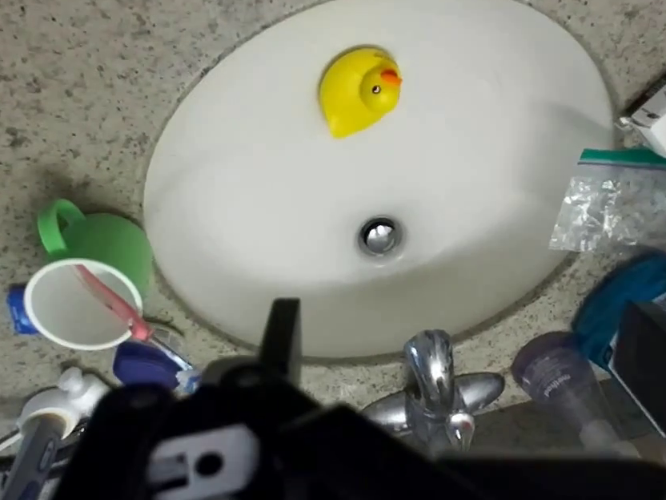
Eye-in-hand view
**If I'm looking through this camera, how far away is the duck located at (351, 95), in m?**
0.469 m

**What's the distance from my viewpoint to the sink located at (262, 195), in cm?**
51.3 cm

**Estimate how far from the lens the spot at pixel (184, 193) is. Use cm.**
49.1 cm

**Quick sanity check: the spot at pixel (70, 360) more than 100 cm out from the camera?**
no

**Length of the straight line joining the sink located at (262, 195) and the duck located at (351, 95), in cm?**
11.6 cm

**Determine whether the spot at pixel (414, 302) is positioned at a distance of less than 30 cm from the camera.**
no

